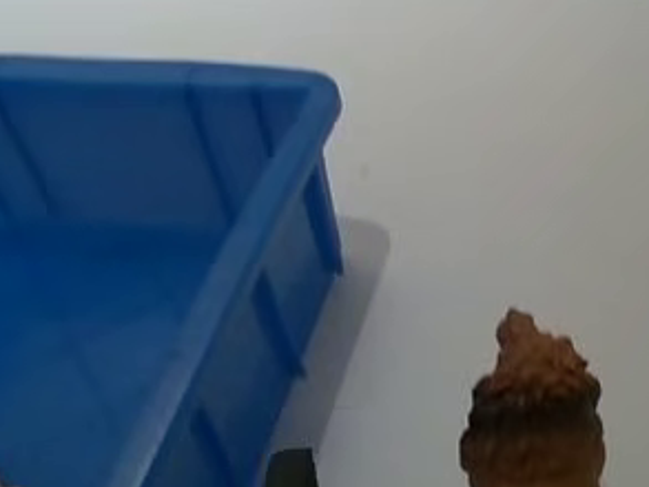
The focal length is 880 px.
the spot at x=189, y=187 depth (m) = 0.33
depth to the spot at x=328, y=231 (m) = 0.30
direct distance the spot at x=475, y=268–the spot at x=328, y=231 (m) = 0.06
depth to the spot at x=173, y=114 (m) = 0.31
